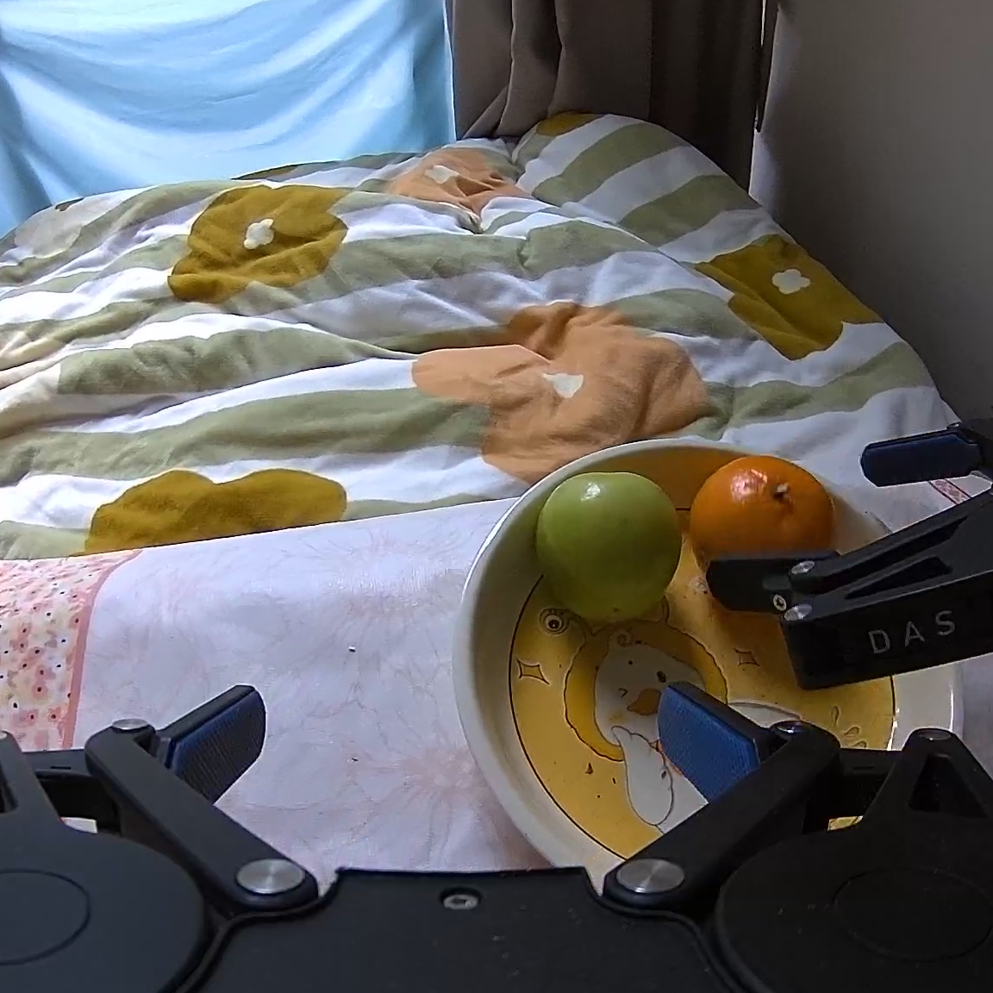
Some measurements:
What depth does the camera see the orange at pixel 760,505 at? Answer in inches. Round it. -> 9 in
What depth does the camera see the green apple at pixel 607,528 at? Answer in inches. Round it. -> 9 in
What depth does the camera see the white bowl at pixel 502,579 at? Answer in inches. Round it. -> 9 in
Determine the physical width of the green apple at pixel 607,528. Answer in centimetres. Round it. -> 5 cm
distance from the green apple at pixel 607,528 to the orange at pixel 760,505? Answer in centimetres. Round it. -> 6 cm
